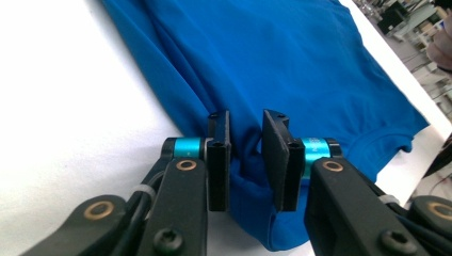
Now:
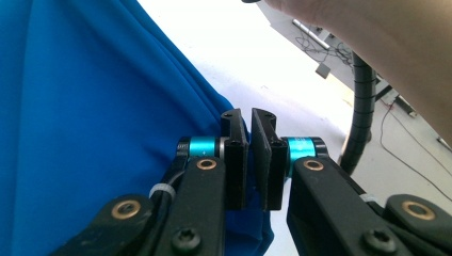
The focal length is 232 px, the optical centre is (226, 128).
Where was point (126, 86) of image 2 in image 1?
[357, 46]
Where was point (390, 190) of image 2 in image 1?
hidden
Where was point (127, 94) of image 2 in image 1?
[357, 50]
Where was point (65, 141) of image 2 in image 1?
[343, 57]
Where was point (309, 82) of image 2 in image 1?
[424, 96]
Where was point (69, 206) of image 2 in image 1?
[348, 83]
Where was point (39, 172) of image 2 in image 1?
[339, 64]
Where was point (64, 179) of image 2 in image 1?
[345, 72]
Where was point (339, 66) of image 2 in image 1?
hidden
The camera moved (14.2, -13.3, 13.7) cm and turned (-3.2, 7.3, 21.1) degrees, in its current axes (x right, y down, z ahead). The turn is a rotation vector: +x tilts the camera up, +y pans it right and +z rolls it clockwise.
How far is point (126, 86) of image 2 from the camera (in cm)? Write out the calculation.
In image 1: (357, 46)
Lens distortion: small
Without the rotation = (357, 46) rotated by (3.2, -7.3, -21.1) degrees = (285, 0)
Parallax in x = 285 - 126 = 159 px
Pixels from centre = 285 - 226 = 59 px
Depth = (focal length * move right - pixels from centre * move ahead) / parallax = (232 * 14.2 - 59 * 13.7) / 159 = (3294.4 - 808.3) / 159 = 2486.1 / 159 = 15.6 cm
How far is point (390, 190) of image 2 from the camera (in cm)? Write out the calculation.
In image 1: hidden, so can't triangulate
Depth ≈ 136.2 cm
